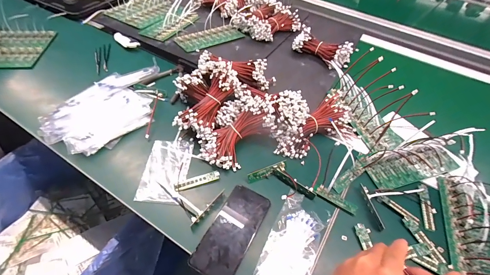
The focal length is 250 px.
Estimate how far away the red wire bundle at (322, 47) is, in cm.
70.6
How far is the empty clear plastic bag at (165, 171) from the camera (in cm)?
48.2
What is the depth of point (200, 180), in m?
0.462
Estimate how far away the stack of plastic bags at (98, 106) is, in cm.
56.9
